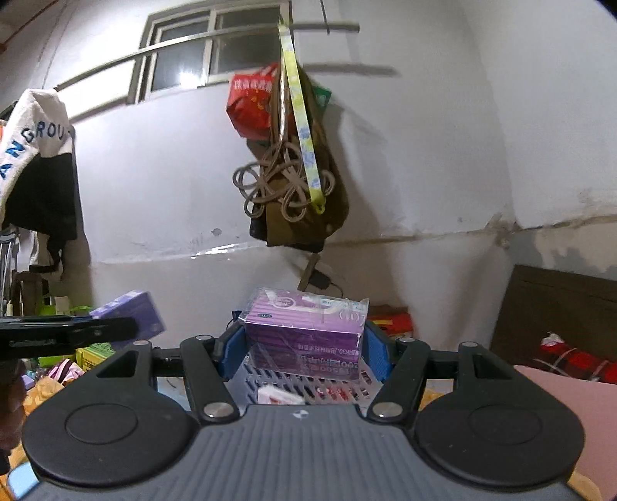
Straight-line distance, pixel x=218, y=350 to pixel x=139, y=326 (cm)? Approximately 14.3 centimetres
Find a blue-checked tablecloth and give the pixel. The camera can't see the blue-checked tablecloth from here.
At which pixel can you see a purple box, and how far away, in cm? x=131, y=312, 19.9 centimetres
